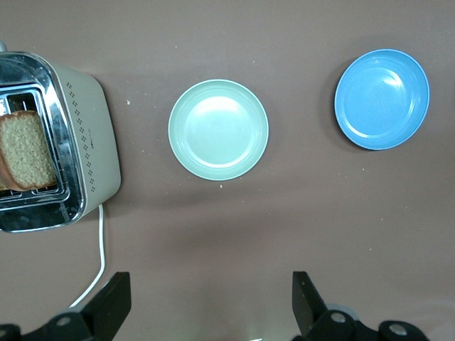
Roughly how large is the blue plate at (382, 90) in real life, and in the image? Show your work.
Real size ≈ 19.8 cm
Opposite edges: (382, 50), (382, 148)
Size in the image = 148 − 50 = 98 px
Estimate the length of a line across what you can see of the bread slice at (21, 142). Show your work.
Real size ≈ 10.4 cm
Opposite edges: (17, 112), (29, 190)
Size in the image = √((29 − 17)² + (190 − 112)²) = 79 px
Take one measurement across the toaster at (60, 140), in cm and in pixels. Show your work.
Real size ≈ 23.7 cm
Opposite edges: (60, 65), (60, 226)
Size in the image = 226 − 65 = 161 px
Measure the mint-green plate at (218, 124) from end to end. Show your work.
Real size ≈ 20.0 cm
Opposite edges: (218, 79), (218, 180)
Size in the image = 180 − 79 = 101 px
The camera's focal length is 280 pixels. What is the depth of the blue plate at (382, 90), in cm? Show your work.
Depth = focal length × real size / size in the image = 280 × 19.8 / 98 = 56.6 cm
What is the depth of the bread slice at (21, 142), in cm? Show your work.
Depth = focal length × real size / size in the image = 280 × 10.4 / 79 = 36.9 cm
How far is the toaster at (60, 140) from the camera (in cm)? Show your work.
Depth = focal length × real size / size in the image = 280 × 23.7 / 161 = 41.2 cm
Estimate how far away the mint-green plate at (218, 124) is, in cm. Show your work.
Depth = focal length × real size / size in the image = 280 × 20.0 / 101 = 55.4 cm
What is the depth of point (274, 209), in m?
0.609
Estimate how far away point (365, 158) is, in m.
0.599
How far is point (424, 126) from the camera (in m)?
0.592
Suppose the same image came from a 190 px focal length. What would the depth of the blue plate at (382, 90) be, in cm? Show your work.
Depth = focal length × real size / size in the image = 190 × 19.8 / 98 = 38.4 cm
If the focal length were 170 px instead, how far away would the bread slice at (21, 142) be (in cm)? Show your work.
Depth = focal length × real size / size in the image = 170 × 10.4 / 79 = 22.4 cm
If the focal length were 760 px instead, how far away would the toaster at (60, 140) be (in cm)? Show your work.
Depth = focal length × real size / size in the image = 760 × 23.7 / 161 = 111.9 cm
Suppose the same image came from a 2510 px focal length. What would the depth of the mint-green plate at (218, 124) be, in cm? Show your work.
Depth = focal length × real size / size in the image = 2510 × 20.0 / 101 = 497.0 cm
